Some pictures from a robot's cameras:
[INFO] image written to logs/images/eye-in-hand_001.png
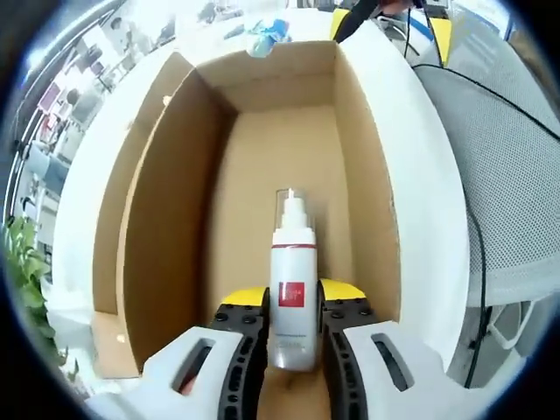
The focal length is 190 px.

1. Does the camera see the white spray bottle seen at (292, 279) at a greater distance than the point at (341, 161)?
No.
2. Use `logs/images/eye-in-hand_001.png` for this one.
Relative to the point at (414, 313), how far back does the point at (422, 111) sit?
About 7.1 cm.
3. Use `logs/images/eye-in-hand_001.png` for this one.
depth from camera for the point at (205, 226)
About 17.5 cm.
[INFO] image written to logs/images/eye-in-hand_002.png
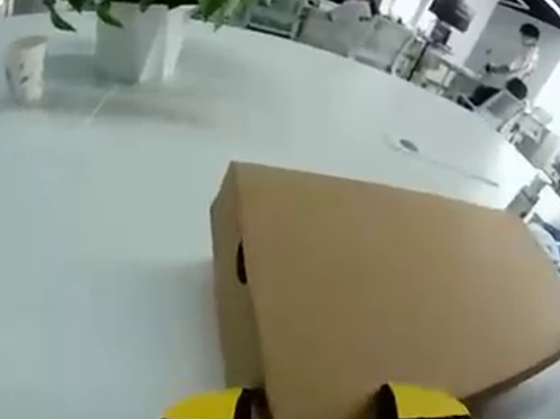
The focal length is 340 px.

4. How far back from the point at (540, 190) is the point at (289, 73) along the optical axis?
About 29.7 cm.
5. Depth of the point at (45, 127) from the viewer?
About 32.2 cm.
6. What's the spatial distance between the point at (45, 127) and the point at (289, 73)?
About 49.3 cm.
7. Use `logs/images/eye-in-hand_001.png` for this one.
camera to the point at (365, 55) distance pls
About 25.3 cm.
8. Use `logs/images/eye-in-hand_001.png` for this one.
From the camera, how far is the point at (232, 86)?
About 17.5 cm.
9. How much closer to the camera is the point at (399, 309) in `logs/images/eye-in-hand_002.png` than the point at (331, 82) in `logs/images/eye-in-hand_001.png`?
2.2 cm.
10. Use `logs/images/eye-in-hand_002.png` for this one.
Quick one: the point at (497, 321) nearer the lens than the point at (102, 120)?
Yes.
